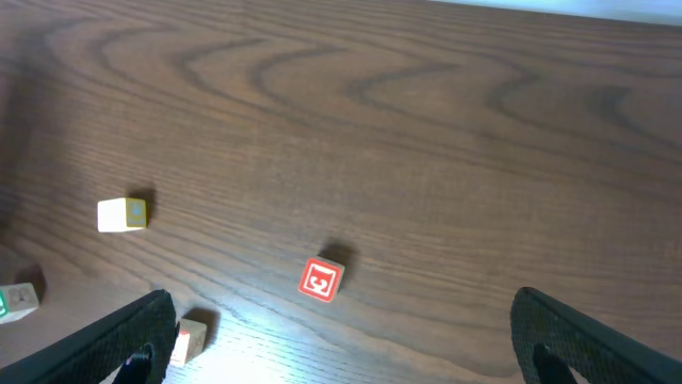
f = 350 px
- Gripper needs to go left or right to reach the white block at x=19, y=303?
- Hmm, left.
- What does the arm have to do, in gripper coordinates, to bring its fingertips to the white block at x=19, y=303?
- Move 32.5 cm left, 17.9 cm down and 19.6 cm forward.
